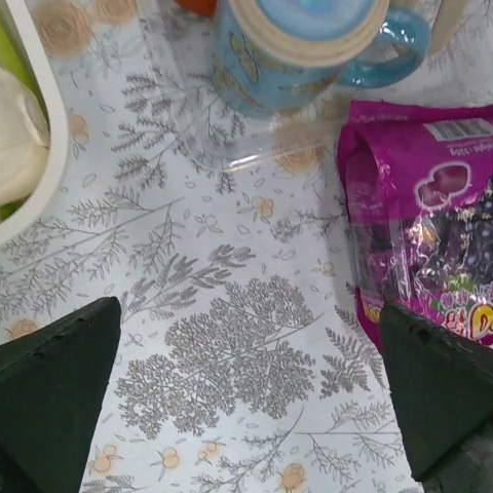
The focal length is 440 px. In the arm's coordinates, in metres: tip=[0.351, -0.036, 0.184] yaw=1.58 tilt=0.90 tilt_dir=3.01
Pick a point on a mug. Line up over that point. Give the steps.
Mug: at (291, 43)
Going straight down, the gripper lands at: (208, 280)
Gap right in the image: about 0.029 m
Gap up in the image: about 0.119 m
Image right, in the arm's axes = (cos(yaw), sin(yaw)) = (cos(1.58), sin(1.58)) = (-0.009, 1.000)
Image up, in the arm's axes = (-sin(yaw), cos(yaw)) = (-1.000, -0.009)
Move = gap right * image right + gap up * image up = 0.029 * (-0.009, 1.000) + 0.119 * (-1.000, -0.009) = (-0.119, 0.028) m
Target = tip + move = (0.351, -0.036) + (-0.119, 0.028) = (0.232, -0.008) m
Length of the move = sqrt((-0.119)^2 + 0.028^2) = 0.122 m
Already lined up (within 0.02 m)? 0.122 >= 0.02, so no
